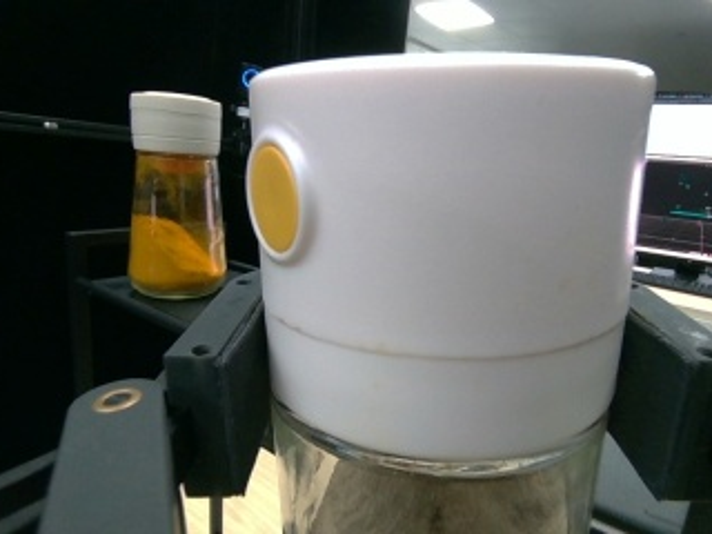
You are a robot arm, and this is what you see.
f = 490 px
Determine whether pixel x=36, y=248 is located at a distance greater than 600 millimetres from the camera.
yes
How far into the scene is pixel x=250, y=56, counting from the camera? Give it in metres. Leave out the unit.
1.289
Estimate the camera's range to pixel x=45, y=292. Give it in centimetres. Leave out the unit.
106.8
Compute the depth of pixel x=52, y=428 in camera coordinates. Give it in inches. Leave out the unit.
44.7
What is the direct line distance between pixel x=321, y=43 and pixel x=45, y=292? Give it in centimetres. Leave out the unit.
97.9
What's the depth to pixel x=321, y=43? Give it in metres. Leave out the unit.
1.432
